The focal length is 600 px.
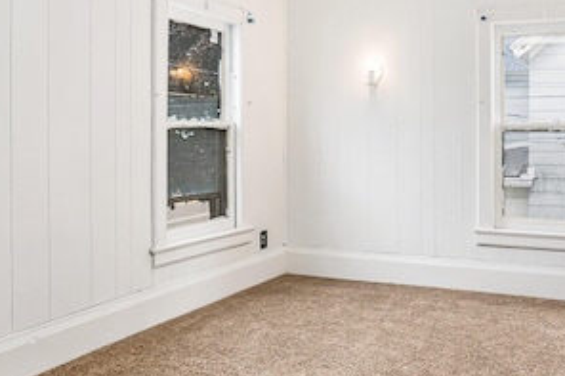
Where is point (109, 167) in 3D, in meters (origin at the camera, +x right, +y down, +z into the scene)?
(-0.91, -0.13, 3.58)

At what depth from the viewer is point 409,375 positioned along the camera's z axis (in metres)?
2.93

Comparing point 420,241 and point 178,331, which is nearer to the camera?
point 178,331

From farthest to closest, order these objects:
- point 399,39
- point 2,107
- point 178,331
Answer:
point 399,39
point 178,331
point 2,107

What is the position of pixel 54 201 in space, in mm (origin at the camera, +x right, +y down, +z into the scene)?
(-1087, 47, 3295)

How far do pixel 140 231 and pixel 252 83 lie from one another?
1464mm

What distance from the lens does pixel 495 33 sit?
4137mm

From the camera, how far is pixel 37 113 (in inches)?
125

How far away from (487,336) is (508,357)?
32 centimetres

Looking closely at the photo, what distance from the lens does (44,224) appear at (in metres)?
3.25

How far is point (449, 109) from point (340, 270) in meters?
1.54

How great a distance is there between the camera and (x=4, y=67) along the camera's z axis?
9.91 ft

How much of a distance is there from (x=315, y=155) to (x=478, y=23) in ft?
5.48

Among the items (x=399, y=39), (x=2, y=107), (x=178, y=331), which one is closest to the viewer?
(x=2, y=107)

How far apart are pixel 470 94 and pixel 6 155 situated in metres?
2.90

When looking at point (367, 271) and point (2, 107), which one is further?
point (367, 271)

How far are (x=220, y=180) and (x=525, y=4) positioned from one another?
254 centimetres

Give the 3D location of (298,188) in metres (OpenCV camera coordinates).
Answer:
(0.16, -0.01, 5.04)

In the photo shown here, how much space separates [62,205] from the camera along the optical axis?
3.33 metres

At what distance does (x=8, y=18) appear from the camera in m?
3.02

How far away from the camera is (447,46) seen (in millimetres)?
4293

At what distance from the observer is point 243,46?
14.8ft

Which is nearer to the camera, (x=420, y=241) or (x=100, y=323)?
(x=100, y=323)
